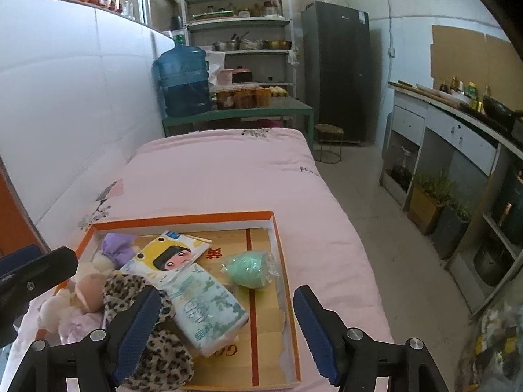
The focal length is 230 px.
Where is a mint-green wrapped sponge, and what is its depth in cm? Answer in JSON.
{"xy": [249, 266], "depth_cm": 22.7}
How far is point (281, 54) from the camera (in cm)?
177.6
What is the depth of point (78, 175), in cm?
43.9
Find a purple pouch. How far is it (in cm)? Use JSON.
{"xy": [117, 248], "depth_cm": 27.3}
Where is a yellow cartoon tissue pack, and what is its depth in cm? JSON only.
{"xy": [168, 259], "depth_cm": 27.6}
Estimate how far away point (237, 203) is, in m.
0.399
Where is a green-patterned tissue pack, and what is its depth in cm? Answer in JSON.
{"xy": [207, 304], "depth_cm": 18.8}
